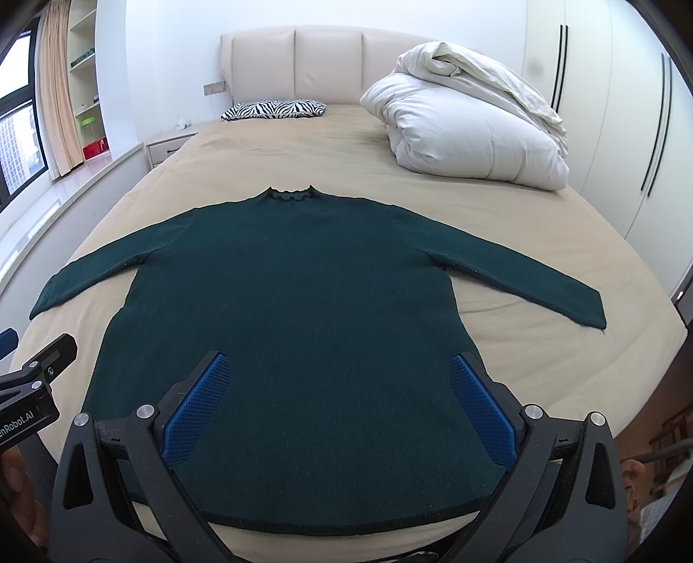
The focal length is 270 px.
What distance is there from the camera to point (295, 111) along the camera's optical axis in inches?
52.12

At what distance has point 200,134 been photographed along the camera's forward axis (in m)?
1.073

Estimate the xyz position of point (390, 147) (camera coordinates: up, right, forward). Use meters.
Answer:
(0.437, 0.162, 0.804)

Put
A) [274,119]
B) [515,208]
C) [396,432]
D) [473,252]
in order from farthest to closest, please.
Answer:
[274,119] → [515,208] → [473,252] → [396,432]

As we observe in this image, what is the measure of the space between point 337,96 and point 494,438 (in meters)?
1.992

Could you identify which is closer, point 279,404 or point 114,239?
point 279,404

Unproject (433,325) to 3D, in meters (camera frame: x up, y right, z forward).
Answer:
(-0.048, 0.100, 0.276)

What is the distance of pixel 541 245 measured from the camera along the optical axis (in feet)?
1.340

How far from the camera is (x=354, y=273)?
332 millimetres

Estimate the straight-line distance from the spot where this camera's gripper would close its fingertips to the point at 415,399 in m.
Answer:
0.125

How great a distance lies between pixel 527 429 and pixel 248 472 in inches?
7.69

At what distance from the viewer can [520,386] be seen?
0.226 m

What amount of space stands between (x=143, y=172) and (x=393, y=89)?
172.0 centimetres

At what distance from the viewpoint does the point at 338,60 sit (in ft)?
4.517

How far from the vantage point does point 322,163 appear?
647mm

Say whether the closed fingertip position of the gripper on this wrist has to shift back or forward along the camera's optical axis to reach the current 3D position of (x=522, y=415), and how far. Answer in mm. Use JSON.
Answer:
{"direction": "back", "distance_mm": 63}

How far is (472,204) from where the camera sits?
50.5cm

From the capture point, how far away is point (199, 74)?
4.777ft

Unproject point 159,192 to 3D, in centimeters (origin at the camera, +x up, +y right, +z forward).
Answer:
(21.9, -45.5, 53.6)

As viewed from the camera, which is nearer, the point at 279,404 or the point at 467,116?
the point at 279,404

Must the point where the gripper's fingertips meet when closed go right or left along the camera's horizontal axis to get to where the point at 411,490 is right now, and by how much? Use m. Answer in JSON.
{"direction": "right", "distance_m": 0.052}

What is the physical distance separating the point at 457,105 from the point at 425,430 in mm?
785

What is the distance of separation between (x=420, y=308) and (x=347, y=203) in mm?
251

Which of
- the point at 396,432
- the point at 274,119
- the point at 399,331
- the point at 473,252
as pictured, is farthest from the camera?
the point at 274,119

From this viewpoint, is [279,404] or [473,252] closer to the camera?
[279,404]

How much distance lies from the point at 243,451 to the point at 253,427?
0.024m

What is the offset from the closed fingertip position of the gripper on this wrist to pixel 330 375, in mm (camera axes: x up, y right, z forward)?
(-49, -11, 102)
